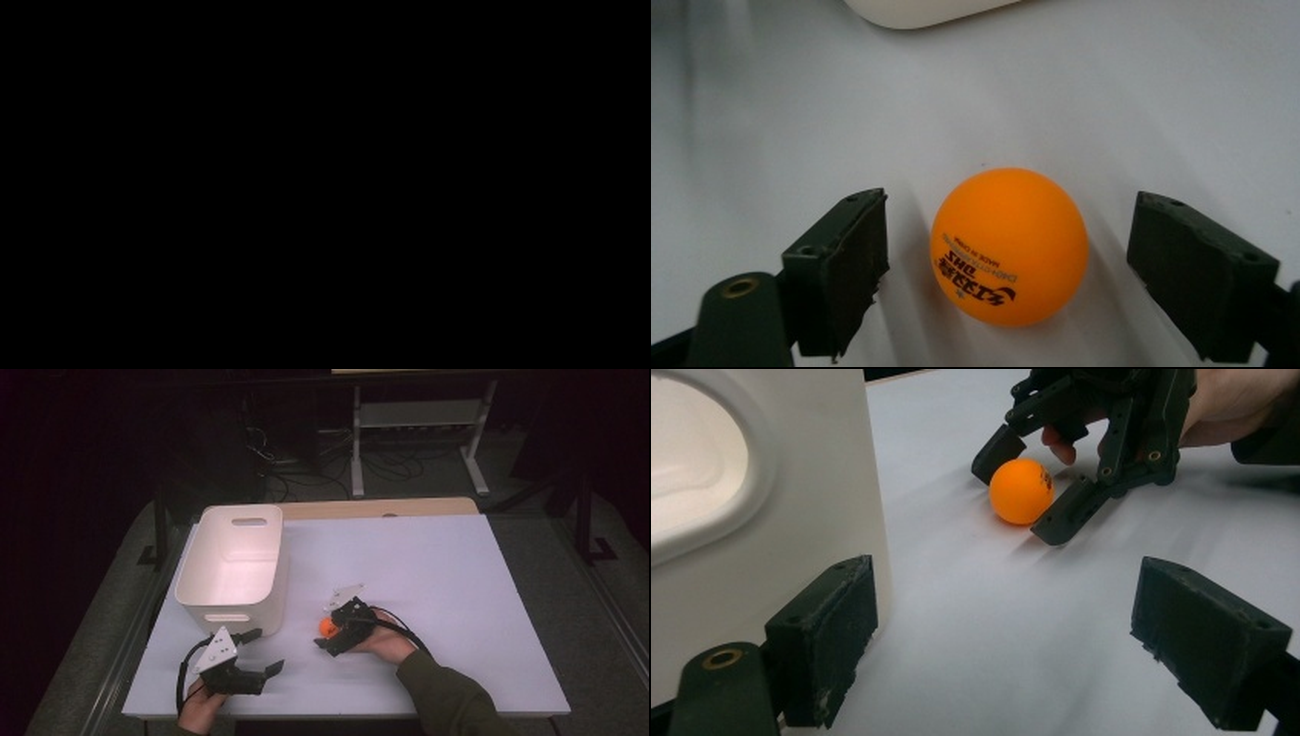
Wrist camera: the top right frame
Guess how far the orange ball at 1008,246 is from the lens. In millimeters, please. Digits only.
70
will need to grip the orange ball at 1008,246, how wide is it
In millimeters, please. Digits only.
38
